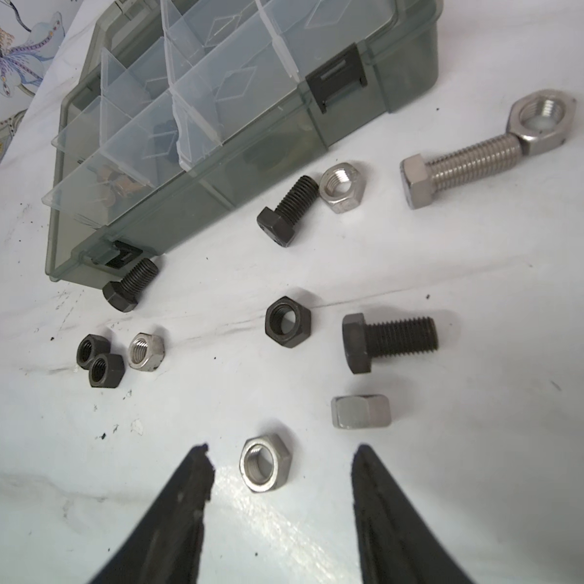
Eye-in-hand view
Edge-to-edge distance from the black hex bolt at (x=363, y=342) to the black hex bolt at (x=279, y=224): 6.1 cm
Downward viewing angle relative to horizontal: 59°
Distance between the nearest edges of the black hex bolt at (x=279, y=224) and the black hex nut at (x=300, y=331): 3.0 cm
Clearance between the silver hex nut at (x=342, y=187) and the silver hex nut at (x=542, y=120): 6.8 cm
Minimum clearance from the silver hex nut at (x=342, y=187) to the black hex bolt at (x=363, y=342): 6.4 cm
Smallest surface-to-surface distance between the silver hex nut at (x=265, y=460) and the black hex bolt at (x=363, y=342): 5.4 cm
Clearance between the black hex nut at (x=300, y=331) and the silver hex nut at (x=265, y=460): 4.2 cm
